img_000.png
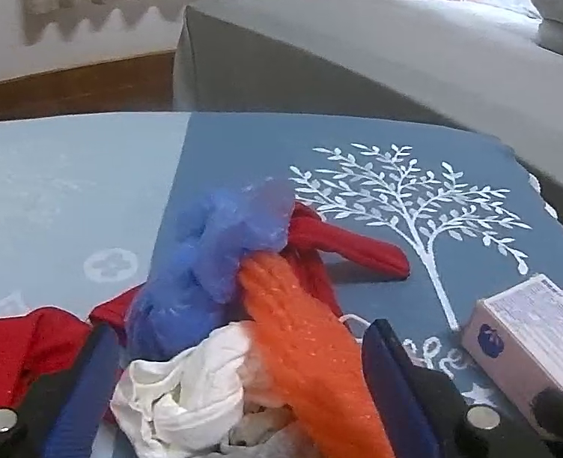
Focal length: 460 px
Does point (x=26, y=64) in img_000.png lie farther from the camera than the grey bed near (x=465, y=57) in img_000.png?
Yep
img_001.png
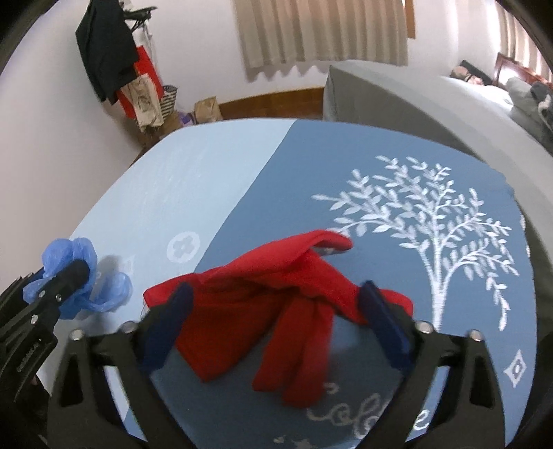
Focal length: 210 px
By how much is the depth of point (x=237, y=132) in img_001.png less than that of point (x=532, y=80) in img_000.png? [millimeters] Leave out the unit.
603
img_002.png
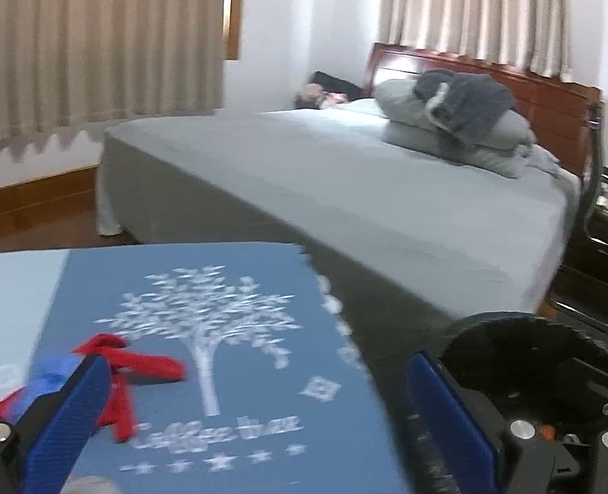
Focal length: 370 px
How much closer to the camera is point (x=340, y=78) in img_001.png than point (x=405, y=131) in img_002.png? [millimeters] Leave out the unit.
603
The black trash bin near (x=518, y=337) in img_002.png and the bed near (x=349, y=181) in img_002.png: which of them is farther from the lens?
bed
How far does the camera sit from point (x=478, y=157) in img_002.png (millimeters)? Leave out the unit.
1406
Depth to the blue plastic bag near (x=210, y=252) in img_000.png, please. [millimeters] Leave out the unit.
176
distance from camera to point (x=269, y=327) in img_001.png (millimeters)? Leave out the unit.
114
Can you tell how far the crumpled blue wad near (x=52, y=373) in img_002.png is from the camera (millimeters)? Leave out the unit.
203
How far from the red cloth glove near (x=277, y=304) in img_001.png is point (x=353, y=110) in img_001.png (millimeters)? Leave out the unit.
1212
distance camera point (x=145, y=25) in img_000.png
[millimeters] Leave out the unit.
1918
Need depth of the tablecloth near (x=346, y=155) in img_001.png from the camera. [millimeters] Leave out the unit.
214
